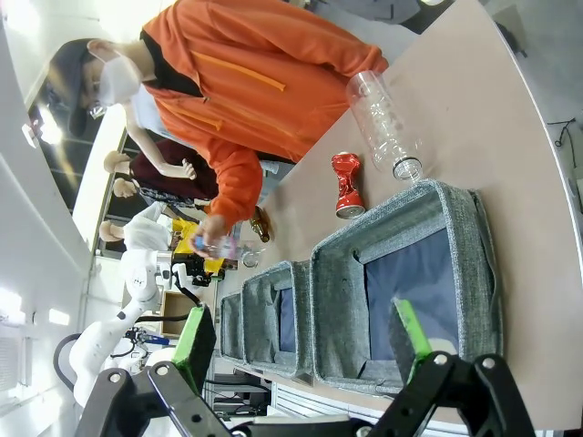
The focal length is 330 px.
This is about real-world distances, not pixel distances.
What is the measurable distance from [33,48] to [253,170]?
4.508 m

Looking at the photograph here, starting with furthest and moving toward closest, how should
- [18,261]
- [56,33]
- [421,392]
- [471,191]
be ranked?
1. [56,33]
2. [18,261]
3. [471,191]
4. [421,392]

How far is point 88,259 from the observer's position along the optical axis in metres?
4.779

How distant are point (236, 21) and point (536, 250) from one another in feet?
2.127

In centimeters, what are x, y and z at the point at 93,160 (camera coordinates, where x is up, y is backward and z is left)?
(109.9, -487.1, 339.8)

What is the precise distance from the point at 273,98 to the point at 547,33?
4.253 feet

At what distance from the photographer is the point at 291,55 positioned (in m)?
0.653

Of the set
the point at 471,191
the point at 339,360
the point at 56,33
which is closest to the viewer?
the point at 471,191

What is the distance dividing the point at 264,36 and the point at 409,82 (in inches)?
12.13

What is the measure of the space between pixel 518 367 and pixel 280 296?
639 mm

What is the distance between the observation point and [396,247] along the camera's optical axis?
46.3 cm

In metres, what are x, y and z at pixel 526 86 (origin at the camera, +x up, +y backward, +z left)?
(0.163, -0.295, -0.276)

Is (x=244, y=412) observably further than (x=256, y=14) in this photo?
Yes

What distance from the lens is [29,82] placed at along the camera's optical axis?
317.0cm

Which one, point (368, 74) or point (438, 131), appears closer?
point (438, 131)

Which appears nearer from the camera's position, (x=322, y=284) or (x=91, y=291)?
(x=322, y=284)

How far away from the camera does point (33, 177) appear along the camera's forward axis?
8.102 ft

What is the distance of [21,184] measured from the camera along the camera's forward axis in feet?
7.358

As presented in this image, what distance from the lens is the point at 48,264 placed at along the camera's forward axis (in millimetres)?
3094

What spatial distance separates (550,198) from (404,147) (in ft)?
0.828

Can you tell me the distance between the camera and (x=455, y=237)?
284 mm

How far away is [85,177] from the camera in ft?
15.682

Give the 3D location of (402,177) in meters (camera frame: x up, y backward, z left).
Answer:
(0.072, -0.474, -0.165)
